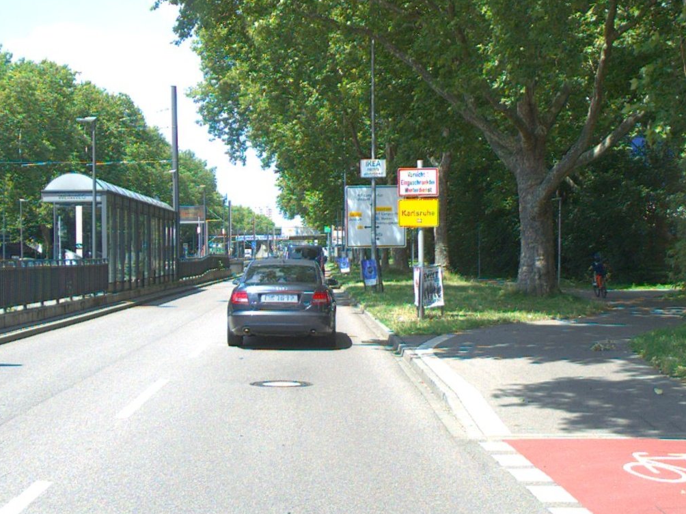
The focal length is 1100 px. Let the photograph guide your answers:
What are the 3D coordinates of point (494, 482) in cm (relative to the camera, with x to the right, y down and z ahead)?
(103, 148, 758)

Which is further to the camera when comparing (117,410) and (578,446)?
(117,410)

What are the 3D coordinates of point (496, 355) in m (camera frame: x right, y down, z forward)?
(2.17, 1.34, 15.70)

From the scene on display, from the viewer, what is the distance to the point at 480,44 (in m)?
28.4

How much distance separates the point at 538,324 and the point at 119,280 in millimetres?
14100

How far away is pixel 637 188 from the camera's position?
5508cm

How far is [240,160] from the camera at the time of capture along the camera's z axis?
67.9m

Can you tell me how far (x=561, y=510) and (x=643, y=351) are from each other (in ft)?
29.5

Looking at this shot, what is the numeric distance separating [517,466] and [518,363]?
6.48 m

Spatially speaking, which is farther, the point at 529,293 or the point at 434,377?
the point at 529,293

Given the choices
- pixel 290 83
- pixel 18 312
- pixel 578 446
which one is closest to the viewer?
pixel 578 446

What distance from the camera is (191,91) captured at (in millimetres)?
68527

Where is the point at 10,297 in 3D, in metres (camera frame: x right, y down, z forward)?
(-6.27, 0.73, 20.64)

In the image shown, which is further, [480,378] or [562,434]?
[480,378]

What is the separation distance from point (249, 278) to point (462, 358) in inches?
158

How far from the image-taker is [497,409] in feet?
36.4

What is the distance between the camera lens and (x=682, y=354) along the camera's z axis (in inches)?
557

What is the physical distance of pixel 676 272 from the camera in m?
15.2

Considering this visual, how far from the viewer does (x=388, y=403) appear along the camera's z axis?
11.8 m

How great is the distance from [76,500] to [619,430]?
5374mm

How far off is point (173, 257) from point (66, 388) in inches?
1336

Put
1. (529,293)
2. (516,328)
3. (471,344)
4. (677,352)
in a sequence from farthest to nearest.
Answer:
(529,293) > (516,328) > (471,344) > (677,352)

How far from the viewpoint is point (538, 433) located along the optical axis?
1003 centimetres
